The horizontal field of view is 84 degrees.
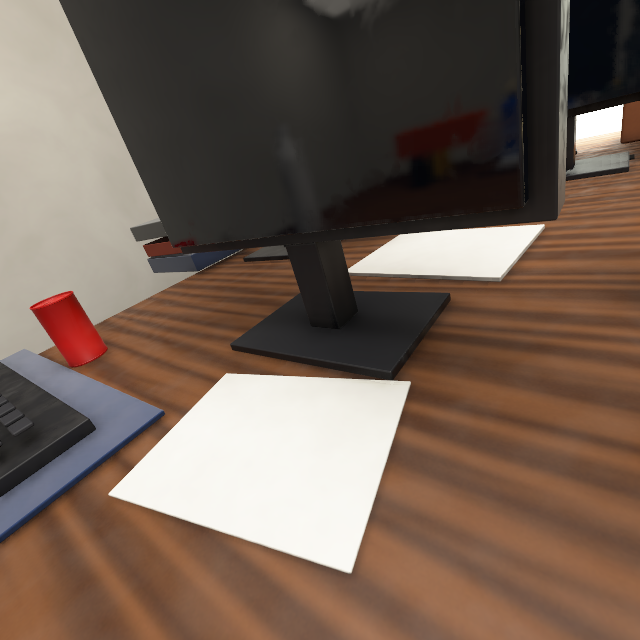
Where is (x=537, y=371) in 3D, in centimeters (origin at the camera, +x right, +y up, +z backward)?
(19.4, -4.6, -31.8)

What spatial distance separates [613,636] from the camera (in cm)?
16.0

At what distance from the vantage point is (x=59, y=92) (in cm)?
138.8

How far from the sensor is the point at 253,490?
28.3 centimetres

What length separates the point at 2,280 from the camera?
4.247ft

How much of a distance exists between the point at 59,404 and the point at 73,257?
125.9cm

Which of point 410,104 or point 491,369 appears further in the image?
point 491,369

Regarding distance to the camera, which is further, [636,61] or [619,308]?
[636,61]

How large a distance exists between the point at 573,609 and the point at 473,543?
5.0cm

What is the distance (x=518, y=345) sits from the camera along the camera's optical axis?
35.7 cm

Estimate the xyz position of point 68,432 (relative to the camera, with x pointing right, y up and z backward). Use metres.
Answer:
(-0.278, -0.124, -0.394)

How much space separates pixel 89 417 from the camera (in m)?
0.446

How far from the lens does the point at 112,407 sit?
1.485ft

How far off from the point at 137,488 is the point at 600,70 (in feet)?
3.616

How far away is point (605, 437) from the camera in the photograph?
0.245 metres

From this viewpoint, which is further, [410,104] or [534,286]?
[534,286]

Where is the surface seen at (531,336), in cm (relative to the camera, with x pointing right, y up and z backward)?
(21.6, -1.7, -36.4)

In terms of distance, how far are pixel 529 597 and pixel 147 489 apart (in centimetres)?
29.1

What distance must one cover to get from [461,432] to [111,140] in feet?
6.008

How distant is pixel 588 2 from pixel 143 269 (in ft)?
5.653

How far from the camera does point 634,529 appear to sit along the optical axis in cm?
19.4

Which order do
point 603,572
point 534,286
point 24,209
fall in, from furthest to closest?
point 24,209, point 534,286, point 603,572

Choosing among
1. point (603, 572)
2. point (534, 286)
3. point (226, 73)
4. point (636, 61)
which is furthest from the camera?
point (636, 61)
